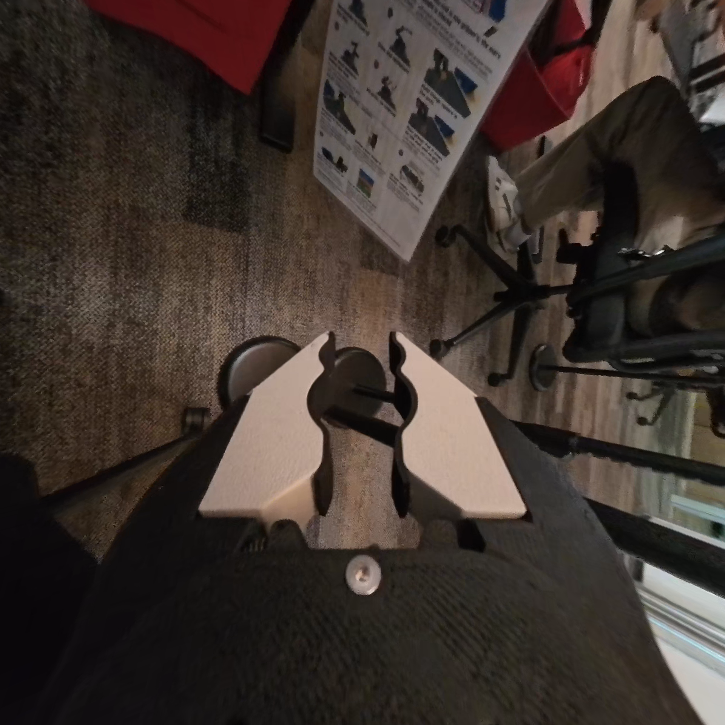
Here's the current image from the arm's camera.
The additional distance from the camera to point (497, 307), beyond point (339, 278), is 0.20m.
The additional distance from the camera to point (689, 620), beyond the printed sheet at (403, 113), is 1.75m.
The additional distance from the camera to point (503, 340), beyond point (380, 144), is 0.85m.
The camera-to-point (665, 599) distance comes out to 2.38m.
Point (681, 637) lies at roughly 2.09m from the camera.
